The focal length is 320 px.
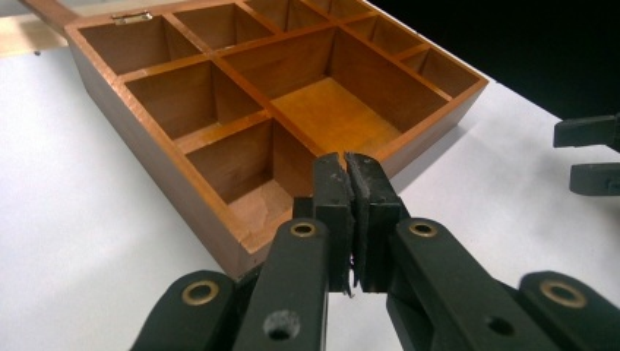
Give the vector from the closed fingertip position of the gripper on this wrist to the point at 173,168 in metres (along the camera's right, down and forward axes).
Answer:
(-0.077, -0.005, 0.043)

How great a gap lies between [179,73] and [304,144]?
9.4 centimetres

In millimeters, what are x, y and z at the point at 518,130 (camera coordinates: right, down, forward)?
(215, -46, 325)

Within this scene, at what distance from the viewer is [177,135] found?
224mm

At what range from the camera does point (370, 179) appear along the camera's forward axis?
0.09 m

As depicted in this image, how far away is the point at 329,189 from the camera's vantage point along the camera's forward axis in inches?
3.41

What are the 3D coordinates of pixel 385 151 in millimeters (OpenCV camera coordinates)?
(44, -14, 186)

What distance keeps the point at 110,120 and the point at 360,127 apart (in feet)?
0.62

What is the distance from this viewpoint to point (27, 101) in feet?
0.72

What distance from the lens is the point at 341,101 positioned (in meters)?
0.29

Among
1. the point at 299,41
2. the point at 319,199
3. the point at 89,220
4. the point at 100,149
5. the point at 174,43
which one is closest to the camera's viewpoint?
the point at 319,199

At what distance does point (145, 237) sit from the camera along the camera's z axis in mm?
177

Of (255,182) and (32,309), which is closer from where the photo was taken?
(32,309)

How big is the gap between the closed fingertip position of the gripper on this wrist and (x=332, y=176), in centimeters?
1.8

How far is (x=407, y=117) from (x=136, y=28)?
0.715 ft

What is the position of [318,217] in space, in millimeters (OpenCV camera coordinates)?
(2, 10, 80)

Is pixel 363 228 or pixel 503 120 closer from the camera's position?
pixel 363 228

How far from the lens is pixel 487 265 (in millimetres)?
212

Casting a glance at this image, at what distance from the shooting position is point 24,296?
0.15 meters

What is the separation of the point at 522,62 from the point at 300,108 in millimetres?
879

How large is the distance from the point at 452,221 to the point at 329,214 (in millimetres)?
182

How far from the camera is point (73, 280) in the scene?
0.16m

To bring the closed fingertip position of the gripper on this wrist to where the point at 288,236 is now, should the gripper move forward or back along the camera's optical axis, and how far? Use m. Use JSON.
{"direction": "back", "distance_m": 0.040}

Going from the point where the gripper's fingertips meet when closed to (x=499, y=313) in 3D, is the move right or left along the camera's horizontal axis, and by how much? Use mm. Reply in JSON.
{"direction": "right", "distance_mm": 20}

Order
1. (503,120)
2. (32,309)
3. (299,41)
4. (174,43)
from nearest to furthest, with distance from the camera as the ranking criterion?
(32,309)
(174,43)
(299,41)
(503,120)

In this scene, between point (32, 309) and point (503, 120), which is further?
point (503, 120)

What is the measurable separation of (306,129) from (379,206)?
18.6 centimetres
